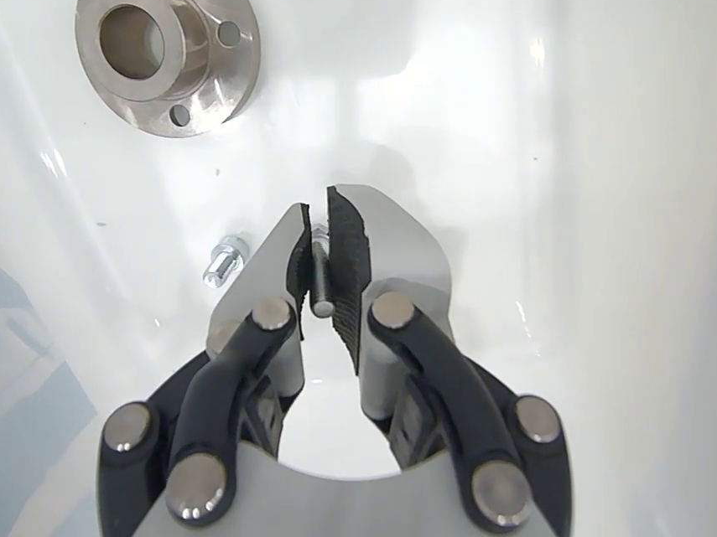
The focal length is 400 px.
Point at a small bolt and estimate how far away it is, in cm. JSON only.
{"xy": [230, 255], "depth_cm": 15.1}
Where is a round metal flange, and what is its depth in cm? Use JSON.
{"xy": [167, 30], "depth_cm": 10.1}
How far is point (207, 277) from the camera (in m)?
0.149
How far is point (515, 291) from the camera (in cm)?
15.4
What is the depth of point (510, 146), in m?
0.132
